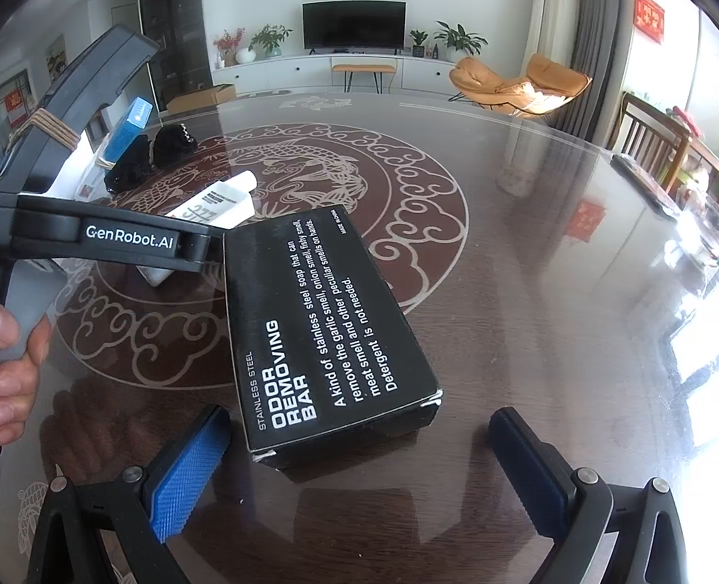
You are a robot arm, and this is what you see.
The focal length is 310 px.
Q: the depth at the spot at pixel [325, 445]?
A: 0.085 m
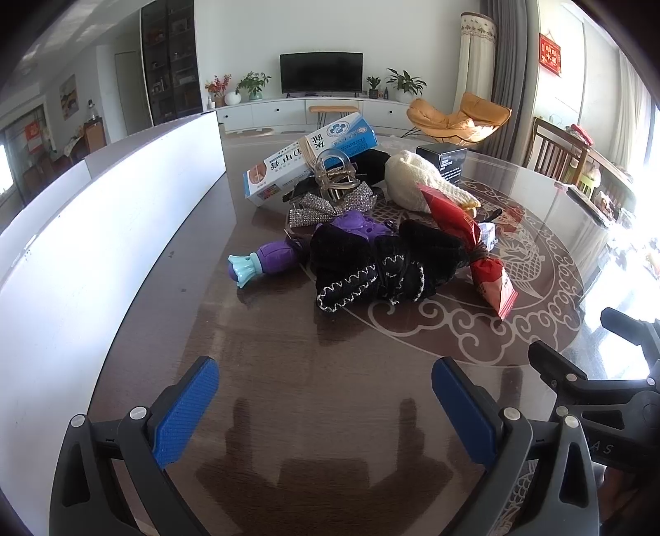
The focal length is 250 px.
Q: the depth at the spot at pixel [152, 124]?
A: 2.197 m
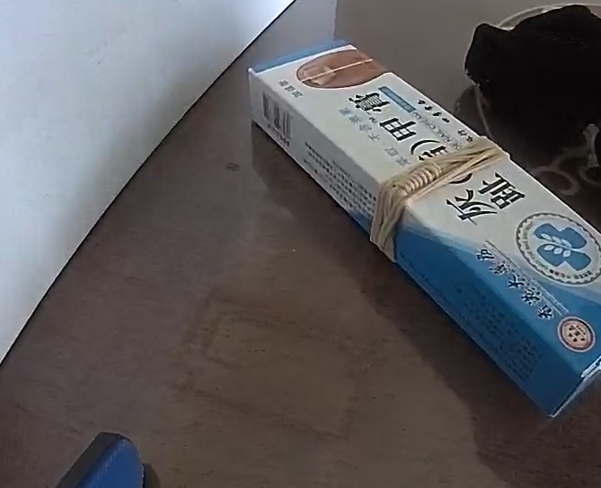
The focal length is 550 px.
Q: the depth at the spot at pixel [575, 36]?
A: 0.186 m
